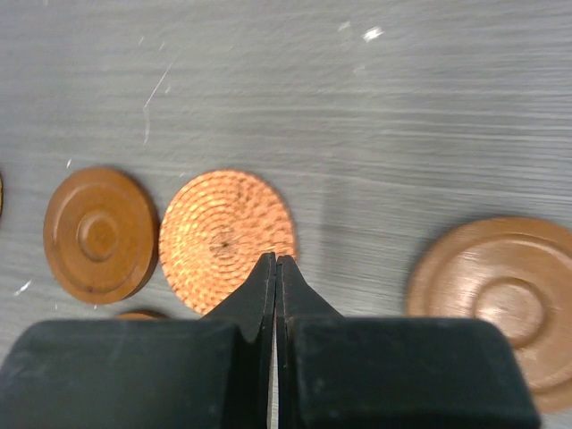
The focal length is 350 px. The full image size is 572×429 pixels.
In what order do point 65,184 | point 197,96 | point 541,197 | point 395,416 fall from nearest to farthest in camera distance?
point 395,416 < point 541,197 < point 197,96 < point 65,184

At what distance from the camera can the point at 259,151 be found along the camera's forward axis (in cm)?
24.7

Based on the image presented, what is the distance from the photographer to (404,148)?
0.219 m

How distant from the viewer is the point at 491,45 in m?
0.204

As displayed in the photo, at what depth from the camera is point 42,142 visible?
1.005ft

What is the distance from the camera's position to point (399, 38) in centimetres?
21.9

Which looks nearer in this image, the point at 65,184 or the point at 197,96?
the point at 197,96

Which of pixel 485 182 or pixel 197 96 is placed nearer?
pixel 485 182

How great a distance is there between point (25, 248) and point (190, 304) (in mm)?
177

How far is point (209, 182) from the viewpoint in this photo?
0.254 metres

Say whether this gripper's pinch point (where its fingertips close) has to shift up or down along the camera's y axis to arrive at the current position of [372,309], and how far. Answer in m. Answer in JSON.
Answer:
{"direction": "down", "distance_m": 0.041}

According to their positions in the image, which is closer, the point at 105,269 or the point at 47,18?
the point at 105,269

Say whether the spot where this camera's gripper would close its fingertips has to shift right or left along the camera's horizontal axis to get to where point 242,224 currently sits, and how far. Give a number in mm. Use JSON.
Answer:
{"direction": "left", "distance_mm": 25}

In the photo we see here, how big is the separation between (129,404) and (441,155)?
221 mm

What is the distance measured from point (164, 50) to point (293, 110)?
0.382 ft

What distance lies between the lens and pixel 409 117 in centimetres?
21.8

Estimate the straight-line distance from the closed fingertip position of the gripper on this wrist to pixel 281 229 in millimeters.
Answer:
88

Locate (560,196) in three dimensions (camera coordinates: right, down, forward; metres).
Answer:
(0.157, -0.013, 0.195)

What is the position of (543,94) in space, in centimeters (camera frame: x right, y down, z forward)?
(14.9, -7.0, 19.7)

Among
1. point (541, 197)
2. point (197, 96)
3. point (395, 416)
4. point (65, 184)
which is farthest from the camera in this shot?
point (65, 184)

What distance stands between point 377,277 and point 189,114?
17.9 centimetres

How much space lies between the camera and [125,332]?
34 mm

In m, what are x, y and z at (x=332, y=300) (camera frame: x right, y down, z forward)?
(0.034, 0.055, 0.233)

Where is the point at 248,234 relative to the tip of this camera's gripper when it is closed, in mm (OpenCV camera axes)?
(-20, -7, 95)

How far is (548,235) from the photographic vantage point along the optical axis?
0.187 meters

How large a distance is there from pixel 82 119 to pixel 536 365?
0.363m

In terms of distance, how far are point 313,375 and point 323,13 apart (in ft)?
0.830
